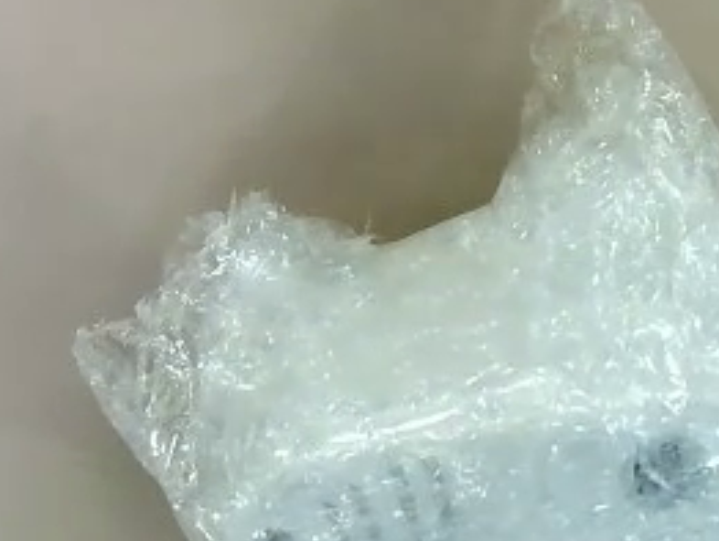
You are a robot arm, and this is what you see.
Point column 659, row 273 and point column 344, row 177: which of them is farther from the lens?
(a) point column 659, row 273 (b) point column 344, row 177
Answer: b
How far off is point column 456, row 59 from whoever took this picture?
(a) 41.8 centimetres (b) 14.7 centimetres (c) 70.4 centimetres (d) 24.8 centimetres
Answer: b
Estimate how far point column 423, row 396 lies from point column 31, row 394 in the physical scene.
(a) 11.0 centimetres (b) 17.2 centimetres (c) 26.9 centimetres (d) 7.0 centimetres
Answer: a
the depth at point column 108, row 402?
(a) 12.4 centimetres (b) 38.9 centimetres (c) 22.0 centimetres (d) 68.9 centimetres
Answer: a
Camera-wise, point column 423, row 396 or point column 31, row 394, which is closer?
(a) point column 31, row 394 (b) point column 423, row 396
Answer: b
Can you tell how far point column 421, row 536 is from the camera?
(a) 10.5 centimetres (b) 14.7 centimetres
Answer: a
